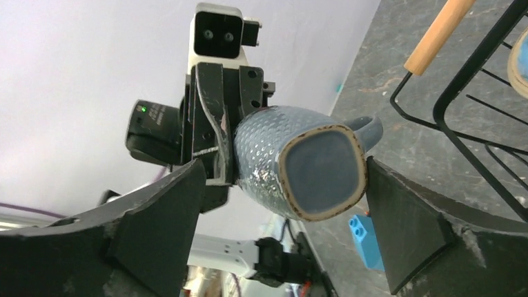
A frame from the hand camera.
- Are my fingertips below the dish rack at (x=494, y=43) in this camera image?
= yes
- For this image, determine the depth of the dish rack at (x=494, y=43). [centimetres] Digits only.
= 25.5
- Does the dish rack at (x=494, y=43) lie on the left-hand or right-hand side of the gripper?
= right
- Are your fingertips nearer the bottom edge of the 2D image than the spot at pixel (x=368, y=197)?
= no
